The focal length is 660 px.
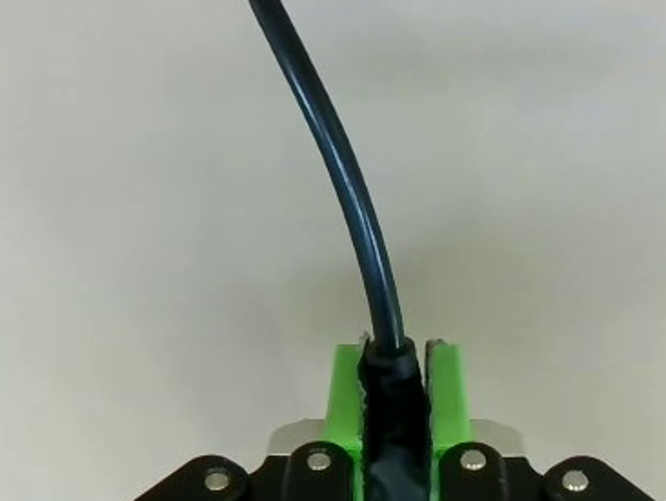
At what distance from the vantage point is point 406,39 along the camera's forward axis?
0.23 metres

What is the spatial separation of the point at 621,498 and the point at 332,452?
0.153 feet

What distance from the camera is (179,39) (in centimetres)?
24.3

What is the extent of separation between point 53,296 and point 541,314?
0.693 ft

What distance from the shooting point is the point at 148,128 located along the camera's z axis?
10.00 inches

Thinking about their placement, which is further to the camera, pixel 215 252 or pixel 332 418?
pixel 215 252

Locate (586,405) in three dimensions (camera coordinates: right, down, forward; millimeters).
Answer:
(106, 67, 259)

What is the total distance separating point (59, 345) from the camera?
288mm

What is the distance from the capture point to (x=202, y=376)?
11.05 inches

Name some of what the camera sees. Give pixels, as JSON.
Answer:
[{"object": "thin black cable", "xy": [315, 117]}]

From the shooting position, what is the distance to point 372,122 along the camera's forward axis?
241 millimetres

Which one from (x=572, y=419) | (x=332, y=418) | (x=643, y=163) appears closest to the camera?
(x=332, y=418)

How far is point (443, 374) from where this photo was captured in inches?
5.07

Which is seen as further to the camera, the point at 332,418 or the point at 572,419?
the point at 572,419

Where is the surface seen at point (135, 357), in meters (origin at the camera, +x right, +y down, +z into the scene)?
(-0.088, 0.049, 0.284)

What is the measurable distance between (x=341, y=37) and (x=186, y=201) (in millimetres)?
89

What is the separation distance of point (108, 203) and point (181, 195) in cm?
3.4

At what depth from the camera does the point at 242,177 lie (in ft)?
0.83
